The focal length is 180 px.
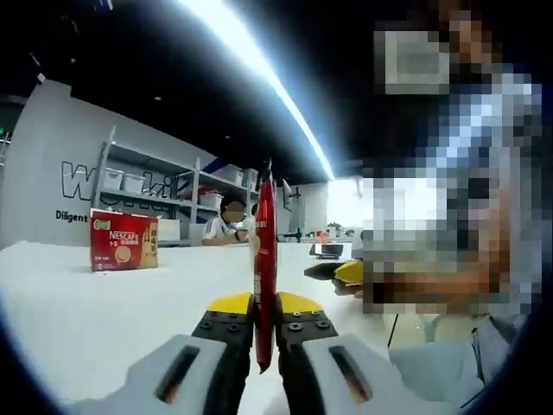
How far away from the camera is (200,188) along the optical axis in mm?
3509

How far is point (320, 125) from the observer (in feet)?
10.008

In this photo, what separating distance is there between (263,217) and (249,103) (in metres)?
2.847

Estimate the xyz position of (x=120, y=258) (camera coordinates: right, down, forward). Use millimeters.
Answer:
(-444, 147, 393)

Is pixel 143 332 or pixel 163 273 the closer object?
pixel 143 332

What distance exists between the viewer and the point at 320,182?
204.44 inches

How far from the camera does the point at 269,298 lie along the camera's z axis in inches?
3.81

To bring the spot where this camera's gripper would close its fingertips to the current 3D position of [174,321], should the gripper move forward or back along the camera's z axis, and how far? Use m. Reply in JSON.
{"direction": "forward", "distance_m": 0.082}

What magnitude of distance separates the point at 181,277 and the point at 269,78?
2091 mm

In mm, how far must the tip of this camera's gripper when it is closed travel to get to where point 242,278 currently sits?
409

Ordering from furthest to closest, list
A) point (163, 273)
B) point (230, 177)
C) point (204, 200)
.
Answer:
1. point (230, 177)
2. point (204, 200)
3. point (163, 273)

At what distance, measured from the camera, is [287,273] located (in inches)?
22.34

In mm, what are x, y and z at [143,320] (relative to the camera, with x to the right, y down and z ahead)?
(-186, 162, 181)

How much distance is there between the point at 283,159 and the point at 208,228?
11.035ft

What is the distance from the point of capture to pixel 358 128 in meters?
2.975

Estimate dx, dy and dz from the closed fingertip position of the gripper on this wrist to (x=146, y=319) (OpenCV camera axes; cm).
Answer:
(-18.1, 11.2, 6.3)

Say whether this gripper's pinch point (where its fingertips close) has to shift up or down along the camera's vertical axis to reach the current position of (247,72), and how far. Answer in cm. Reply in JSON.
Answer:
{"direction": "up", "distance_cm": 176.7}

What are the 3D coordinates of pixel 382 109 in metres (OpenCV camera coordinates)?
(1.873, -1.666, 2.276)

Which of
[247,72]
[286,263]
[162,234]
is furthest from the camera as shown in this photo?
[162,234]

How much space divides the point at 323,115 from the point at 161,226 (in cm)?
308.3

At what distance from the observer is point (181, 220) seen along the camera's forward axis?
2992 millimetres

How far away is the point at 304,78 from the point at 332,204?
3.557m

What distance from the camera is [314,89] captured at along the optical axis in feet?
7.072

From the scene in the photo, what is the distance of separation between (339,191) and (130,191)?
482.3 cm

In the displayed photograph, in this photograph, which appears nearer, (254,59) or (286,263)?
(286,263)

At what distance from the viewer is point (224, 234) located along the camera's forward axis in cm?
176.9

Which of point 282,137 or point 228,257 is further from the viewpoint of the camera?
point 282,137
